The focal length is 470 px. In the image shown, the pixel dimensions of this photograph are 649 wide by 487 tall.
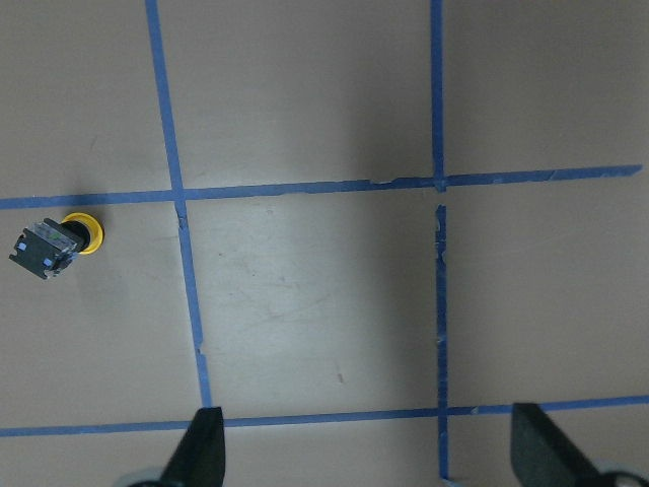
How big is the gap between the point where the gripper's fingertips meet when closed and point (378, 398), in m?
0.340

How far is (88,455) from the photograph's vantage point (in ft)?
1.623

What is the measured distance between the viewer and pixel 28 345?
1.526ft

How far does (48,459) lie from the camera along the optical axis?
49.5 centimetres

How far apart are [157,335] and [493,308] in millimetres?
331

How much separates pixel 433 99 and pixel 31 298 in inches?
16.60

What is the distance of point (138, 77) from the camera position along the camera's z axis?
1.336 feet

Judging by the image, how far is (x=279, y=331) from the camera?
0.465m

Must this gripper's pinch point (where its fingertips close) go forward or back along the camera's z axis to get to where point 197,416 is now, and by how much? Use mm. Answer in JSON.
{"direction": "back", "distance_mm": 20}

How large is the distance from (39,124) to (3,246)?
12.2cm

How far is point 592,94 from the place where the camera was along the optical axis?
0.415 m

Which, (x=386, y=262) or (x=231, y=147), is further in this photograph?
(x=386, y=262)

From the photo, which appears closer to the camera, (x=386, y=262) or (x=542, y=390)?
(x=386, y=262)

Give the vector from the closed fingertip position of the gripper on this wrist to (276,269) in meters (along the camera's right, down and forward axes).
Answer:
(-0.061, -0.035, 0.289)

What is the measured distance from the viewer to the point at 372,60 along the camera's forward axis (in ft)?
1.333

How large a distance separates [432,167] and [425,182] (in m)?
0.014

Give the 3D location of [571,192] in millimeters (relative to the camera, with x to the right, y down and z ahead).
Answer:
(226, -49, 435)

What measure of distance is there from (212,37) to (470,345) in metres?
0.374

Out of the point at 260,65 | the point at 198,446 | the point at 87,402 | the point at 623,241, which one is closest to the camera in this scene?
the point at 198,446

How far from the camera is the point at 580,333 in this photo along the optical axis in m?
0.469

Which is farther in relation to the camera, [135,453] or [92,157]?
[135,453]

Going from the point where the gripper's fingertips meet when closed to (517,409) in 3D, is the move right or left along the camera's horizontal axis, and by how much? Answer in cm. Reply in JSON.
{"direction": "right", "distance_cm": 4.4}

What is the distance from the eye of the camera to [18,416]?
1.585ft

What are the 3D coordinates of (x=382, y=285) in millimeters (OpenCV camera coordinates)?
(54, 39, 455)

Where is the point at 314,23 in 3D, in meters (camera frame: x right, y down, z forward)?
(-0.011, -0.188, 0.399)

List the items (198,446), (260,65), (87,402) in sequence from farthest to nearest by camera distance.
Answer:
1. (87,402)
2. (260,65)
3. (198,446)

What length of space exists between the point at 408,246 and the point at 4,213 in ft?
1.237
